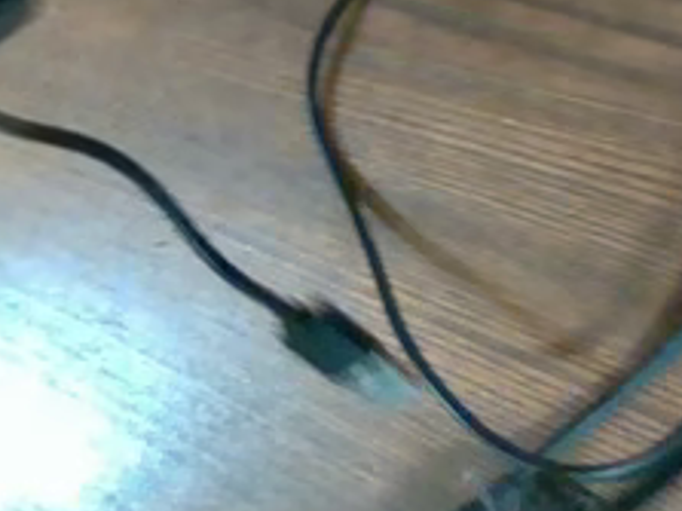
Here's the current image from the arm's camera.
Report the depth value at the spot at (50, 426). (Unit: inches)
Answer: 12.9 in
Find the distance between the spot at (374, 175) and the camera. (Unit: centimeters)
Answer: 26.9 cm
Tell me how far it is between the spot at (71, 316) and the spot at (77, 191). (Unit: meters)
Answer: 0.042 m
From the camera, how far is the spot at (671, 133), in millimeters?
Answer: 234 mm
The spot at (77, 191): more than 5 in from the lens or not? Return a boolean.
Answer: True
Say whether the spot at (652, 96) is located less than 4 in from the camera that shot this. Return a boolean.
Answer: False
